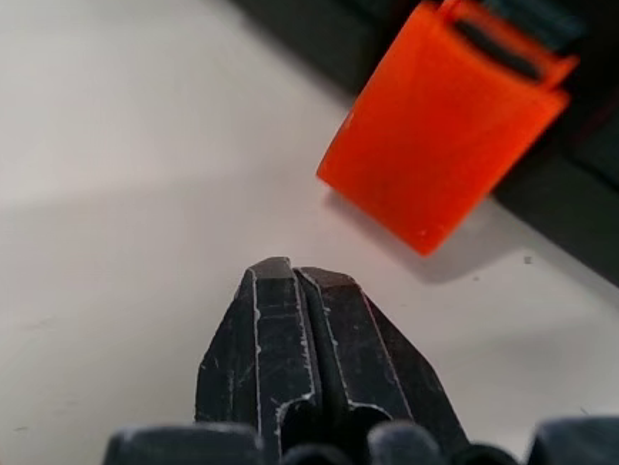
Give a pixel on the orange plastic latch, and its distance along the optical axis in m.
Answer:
[442,117], 0.097 m

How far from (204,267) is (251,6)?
0.202 ft

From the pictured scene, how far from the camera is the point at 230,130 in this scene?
0.127m

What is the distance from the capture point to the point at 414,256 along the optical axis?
125 millimetres

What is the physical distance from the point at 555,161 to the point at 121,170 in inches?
3.47

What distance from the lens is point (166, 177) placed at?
0.412 feet

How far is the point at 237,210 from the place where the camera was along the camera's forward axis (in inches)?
4.88

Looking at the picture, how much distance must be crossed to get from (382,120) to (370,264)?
0.033 meters

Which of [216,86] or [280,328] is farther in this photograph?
[216,86]

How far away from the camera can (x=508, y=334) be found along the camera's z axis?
121mm

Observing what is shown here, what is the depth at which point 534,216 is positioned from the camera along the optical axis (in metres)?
0.119

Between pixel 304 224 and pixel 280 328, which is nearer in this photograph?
pixel 280 328

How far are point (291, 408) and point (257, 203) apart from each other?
69 millimetres

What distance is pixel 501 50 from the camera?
0.307ft

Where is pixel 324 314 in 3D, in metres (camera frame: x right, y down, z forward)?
(0.002, 0.011, 0.079)

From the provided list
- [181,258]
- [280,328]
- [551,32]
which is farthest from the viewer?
[181,258]

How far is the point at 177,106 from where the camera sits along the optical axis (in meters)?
0.131

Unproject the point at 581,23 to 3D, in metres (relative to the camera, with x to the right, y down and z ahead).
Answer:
(0.041, -0.032, 0.092)
